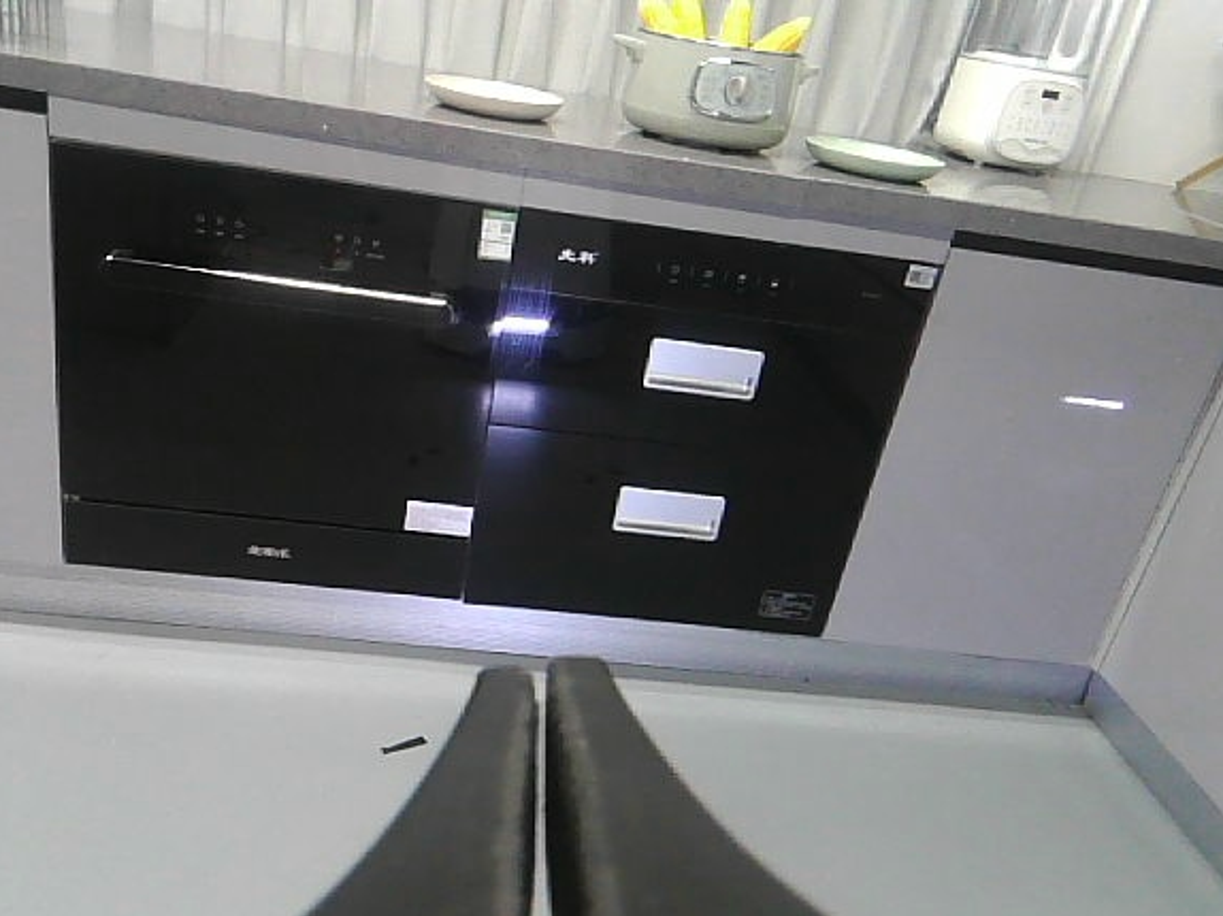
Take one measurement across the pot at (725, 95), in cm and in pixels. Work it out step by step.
Physical span ≈ 22.4 cm
Edge pixels: (629, 80), (791, 106)
Apparent span = √((791 − 629)² + (106 − 80)²) = 164 px
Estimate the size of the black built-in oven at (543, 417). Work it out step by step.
Physical span ≈ 115.2 cm
Edge pixels: (59, 350), (874, 464)
Apparent span = √((874 − 59)² + (464 − 350)²) = 823 px
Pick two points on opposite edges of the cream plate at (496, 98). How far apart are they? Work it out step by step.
Physical span ≈ 17.3 cm
Edge pixels: (429, 89), (558, 107)
Apparent span = √((558 − 429)² + (107 − 89)²) = 130 px
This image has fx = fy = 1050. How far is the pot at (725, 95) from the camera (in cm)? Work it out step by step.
Depth = focal length × physical span ÷ apparent span = 1050 × 22.4 ÷ 164 = 143.4 cm
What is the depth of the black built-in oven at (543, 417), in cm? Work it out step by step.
Depth = focal length × physical span ÷ apparent span = 1050 × 115.2 ÷ 823 = 147.0 cm
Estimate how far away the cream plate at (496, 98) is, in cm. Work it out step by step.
Depth = focal length × physical span ÷ apparent span = 1050 × 17.3 ÷ 130 = 139.7 cm
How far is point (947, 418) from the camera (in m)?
1.544
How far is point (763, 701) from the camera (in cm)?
169.0
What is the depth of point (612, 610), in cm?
166.1
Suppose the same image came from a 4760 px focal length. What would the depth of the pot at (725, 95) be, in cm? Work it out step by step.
Depth = focal length × physical span ÷ apparent span = 4760 × 22.4 ÷ 164 = 650.1 cm
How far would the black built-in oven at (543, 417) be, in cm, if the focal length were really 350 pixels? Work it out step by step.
Depth = focal length × physical span ÷ apparent span = 350 × 115.2 ÷ 823 = 49.0 cm
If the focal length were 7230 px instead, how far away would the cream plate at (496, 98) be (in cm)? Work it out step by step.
Depth = focal length × physical span ÷ apparent span = 7230 × 17.3 ÷ 130 = 962.1 cm
